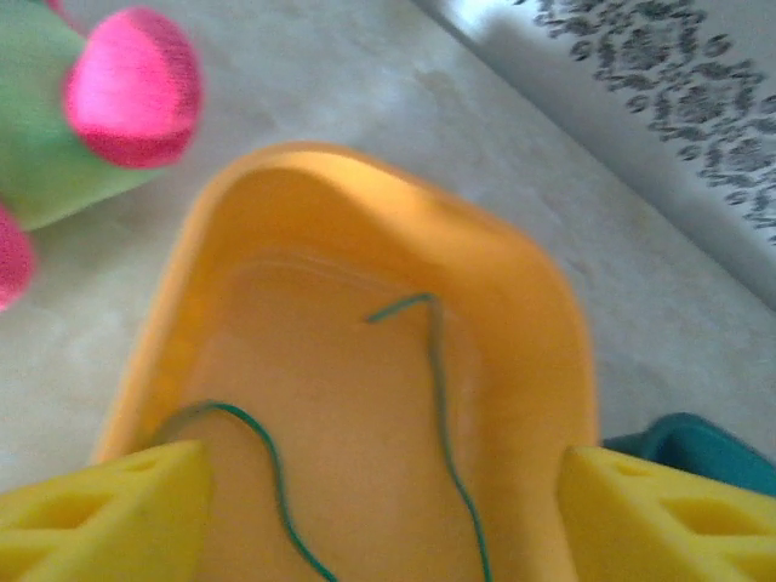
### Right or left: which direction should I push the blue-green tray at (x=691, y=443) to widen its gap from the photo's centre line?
right

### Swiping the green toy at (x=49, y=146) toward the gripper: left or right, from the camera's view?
right

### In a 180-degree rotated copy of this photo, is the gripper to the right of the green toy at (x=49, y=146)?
no

